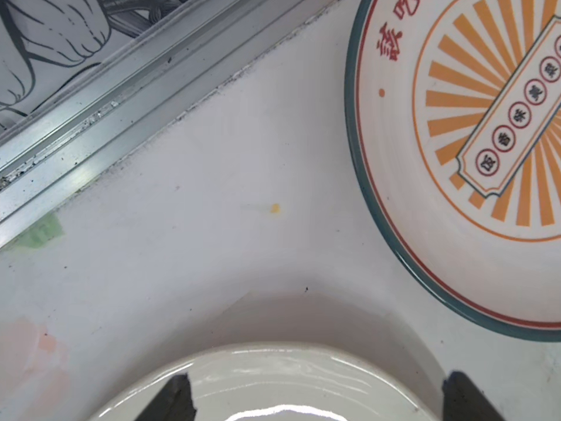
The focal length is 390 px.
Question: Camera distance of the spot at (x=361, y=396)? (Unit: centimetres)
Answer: It's 17.5 centimetres away.

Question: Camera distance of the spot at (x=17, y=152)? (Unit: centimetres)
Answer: It's 18.5 centimetres away.

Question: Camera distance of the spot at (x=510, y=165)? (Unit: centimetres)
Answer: It's 18.3 centimetres away.

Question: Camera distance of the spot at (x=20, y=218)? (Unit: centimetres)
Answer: It's 18.3 centimetres away.

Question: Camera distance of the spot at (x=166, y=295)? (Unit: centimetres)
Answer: It's 18.4 centimetres away.

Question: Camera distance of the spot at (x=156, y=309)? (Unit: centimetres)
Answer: It's 18.4 centimetres away.

